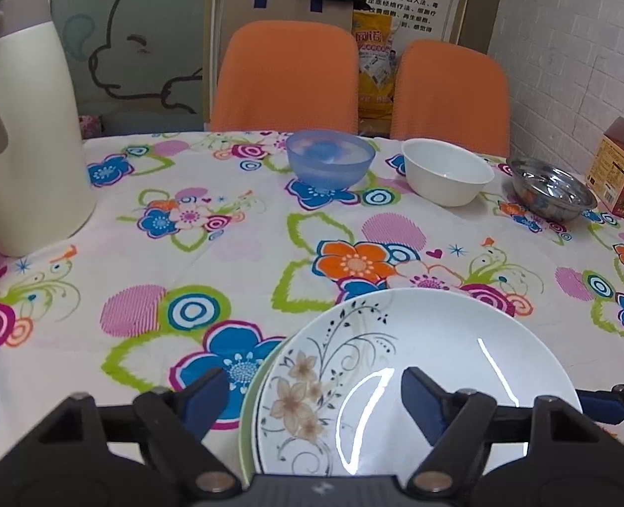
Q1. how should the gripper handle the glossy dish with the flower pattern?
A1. Grip it gently by the rim and keep it level, since it looks like it could chip or slip.

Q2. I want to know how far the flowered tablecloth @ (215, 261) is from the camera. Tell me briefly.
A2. 30.3 cm from the camera.

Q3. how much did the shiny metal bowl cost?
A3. Can't tell from a photo.

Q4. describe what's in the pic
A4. A gripper is over a white floral plate on a table with a colorful flowered cloth, with three bowls, a pale jug and two orange chairs further back.

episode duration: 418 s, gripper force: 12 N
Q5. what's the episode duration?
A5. The episode duration is 418 s.

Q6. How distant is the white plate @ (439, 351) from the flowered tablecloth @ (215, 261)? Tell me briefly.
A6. Straight line: 19.1 cm.

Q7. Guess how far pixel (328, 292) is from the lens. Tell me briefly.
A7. About 28.8 cm.

